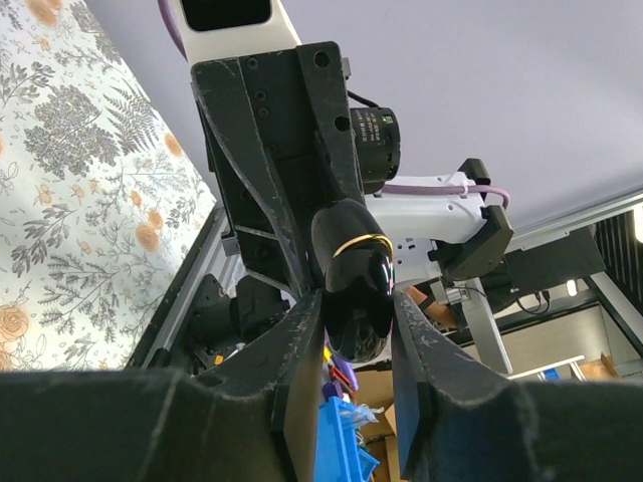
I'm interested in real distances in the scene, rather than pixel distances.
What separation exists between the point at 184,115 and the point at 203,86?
61.7 cm

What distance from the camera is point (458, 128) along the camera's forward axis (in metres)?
0.763

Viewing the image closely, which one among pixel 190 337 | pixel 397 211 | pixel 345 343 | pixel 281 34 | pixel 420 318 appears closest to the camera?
pixel 420 318

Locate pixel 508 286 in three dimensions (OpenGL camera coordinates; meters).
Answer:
(0.467, -0.114, -1.035)

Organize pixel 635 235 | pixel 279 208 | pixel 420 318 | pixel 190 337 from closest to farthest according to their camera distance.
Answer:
pixel 420 318 < pixel 279 208 < pixel 190 337 < pixel 635 235

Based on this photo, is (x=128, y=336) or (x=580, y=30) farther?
(x=580, y=30)

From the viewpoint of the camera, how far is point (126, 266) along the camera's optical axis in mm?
535

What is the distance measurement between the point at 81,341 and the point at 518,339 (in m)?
4.790

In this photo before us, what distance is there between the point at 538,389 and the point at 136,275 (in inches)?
22.32

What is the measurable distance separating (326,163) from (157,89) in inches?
25.57

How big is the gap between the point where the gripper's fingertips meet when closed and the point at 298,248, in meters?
0.032

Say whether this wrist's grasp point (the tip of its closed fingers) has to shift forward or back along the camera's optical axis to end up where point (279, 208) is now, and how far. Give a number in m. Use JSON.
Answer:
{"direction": "forward", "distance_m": 0.027}

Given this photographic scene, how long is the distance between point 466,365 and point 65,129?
0.572m

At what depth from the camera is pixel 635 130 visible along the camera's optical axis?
0.745 meters

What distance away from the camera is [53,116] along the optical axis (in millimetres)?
518

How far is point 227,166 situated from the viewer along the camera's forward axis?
0.212 metres

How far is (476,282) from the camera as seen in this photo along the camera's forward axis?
107.9 cm

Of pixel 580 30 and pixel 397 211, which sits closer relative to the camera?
pixel 397 211

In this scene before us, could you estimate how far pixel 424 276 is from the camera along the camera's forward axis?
0.501 m

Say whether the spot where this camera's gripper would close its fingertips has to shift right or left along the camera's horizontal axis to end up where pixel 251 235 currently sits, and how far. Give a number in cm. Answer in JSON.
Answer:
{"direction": "left", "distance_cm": 4.6}

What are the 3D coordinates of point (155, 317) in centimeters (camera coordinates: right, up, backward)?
(-20.1, -9.4, -54.7)

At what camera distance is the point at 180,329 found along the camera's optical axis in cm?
57.2

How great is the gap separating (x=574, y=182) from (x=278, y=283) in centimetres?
81.3

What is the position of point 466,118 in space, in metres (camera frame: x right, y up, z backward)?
(0.260, 0.218, -0.752)

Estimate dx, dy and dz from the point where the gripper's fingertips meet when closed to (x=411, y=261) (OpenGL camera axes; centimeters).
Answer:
(9.4, -0.4, -35.0)

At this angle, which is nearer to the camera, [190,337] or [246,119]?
[246,119]

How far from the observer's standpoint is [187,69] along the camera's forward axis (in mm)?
728
